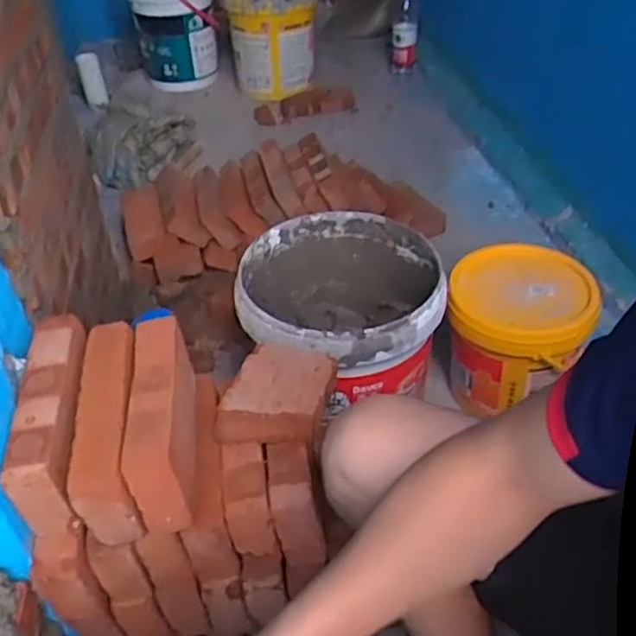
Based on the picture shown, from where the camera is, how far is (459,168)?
1898 millimetres

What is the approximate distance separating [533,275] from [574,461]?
31.21 inches

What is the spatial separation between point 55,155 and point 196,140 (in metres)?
0.98

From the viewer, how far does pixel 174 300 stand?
1483 mm

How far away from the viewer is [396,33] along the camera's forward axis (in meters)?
2.41

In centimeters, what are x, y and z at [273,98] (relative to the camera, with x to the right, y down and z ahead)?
(-15.1, -74.3, 228.9)

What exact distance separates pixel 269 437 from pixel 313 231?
48.1cm

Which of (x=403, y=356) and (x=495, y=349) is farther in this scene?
(x=495, y=349)

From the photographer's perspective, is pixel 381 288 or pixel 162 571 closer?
pixel 162 571

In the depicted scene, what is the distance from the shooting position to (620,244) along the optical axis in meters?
1.40

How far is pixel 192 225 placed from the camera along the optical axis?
1472mm

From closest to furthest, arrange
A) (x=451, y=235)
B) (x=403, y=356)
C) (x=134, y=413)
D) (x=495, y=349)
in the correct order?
1. (x=134, y=413)
2. (x=403, y=356)
3. (x=495, y=349)
4. (x=451, y=235)

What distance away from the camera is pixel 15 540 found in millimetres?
653

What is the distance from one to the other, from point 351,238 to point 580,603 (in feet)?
2.27

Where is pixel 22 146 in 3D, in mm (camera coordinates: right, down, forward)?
(-376, -218, 859)

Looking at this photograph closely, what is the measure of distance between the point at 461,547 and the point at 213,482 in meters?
0.31

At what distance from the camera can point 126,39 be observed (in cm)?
265.4

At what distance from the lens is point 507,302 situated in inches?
43.03

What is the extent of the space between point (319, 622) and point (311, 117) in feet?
6.29

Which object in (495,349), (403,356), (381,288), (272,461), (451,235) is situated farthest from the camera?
(451,235)

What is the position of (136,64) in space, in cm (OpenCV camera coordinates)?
(-65.9, -92.3, 245.6)

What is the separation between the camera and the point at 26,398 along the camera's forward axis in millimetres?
687

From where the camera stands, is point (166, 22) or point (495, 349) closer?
point (495, 349)
